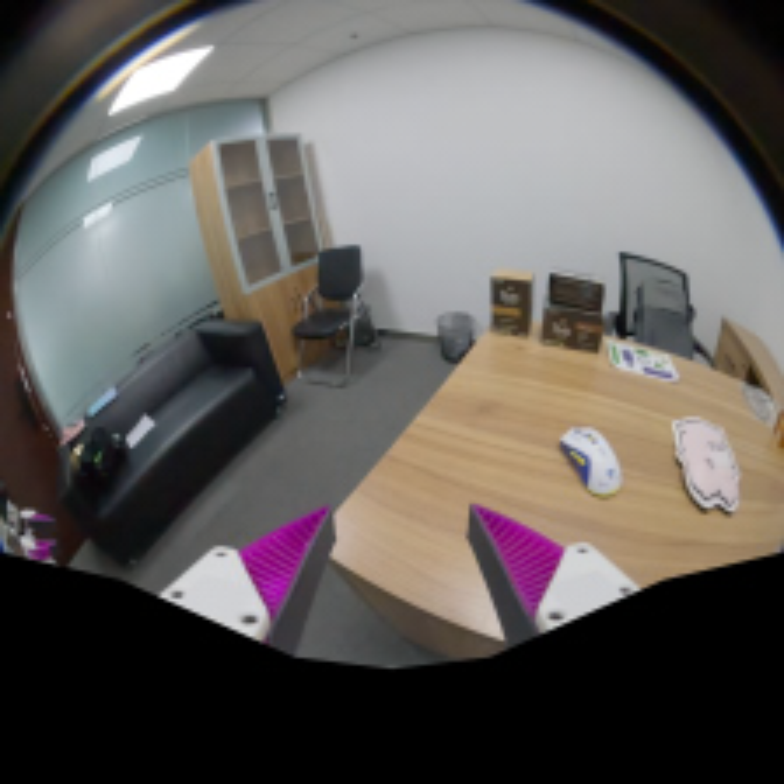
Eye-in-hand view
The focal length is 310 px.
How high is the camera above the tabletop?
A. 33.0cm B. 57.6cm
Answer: A
